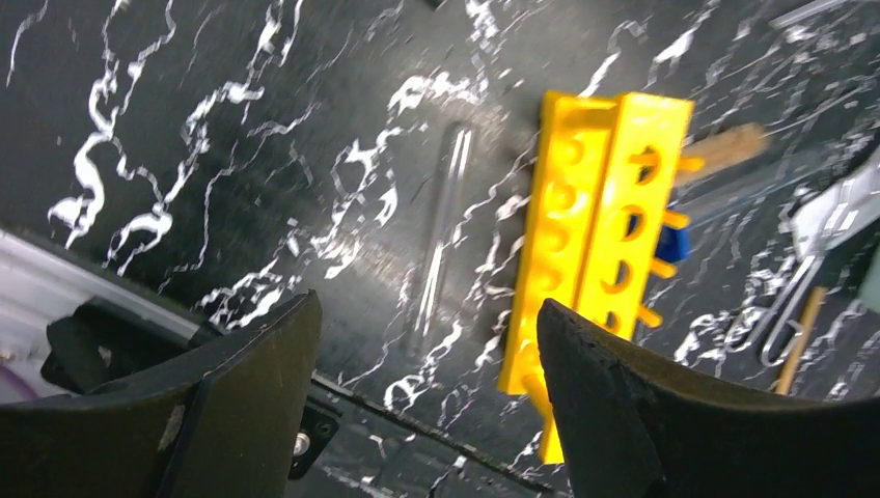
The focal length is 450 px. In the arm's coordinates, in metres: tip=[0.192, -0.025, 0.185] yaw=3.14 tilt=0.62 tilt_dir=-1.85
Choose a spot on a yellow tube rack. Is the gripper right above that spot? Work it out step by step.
Yellow tube rack: at (593, 239)
Where the gripper would land: (380, 210)
Offset right in the picture ≈ 0.109 m
Offset up in the picture ≈ -0.003 m
Picture right, in the arm's axes = (cos(yaw), sin(yaw)) = (cos(3.14), sin(3.14)) = (-1.000, 0.002)
Picture up, in the arm's axes = (-sin(yaw), cos(yaw)) = (-0.002, -1.000)
Move = offset right * picture right + offset up * picture up = 0.109 * (-1.000, 0.002) + (-0.003) * (-0.002, -1.000) = (-0.109, 0.003) m
Target = tip + move = (0.192, -0.025) + (-0.109, 0.003) = (0.083, -0.022) m
Length of the move = sqrt((-0.109)^2 + 0.003^2) = 0.109 m
Lined up (within 0.02 m)? 0.109 >= 0.02, so no
